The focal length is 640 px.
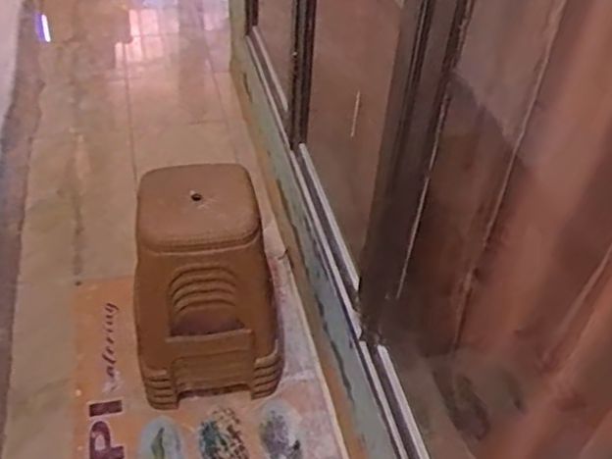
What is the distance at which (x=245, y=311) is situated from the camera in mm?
1506

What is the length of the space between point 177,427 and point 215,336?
0.968ft

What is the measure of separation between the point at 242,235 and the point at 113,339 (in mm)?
614

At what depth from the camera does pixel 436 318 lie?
1.586 m

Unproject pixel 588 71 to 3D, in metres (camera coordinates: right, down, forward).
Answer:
(0.429, -0.240, 0.973)

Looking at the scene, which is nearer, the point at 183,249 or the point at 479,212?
the point at 479,212

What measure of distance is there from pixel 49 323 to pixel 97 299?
142mm

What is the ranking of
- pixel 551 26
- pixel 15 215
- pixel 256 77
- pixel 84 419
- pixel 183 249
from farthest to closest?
pixel 256 77 > pixel 15 215 > pixel 84 419 > pixel 183 249 > pixel 551 26

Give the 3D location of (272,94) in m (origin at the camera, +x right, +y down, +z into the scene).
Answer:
(-0.113, -0.450, 2.138)

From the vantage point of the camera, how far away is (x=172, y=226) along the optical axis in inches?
54.25

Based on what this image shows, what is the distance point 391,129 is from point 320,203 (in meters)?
0.569

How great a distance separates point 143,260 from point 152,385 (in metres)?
0.388

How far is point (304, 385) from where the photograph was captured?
1758 millimetres

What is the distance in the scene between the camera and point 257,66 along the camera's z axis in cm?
228.8

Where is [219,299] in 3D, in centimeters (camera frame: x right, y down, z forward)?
(-19.9, 16.1, 147.0)

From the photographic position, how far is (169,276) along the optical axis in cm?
141.0

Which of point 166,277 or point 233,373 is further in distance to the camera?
point 233,373

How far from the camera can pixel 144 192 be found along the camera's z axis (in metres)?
1.421

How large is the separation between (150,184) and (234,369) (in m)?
0.511

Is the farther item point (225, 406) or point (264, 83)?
point (264, 83)

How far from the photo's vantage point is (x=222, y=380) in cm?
163.5

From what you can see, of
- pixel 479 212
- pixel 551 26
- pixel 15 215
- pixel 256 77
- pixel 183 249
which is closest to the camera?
pixel 551 26

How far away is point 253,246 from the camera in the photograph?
4.618ft
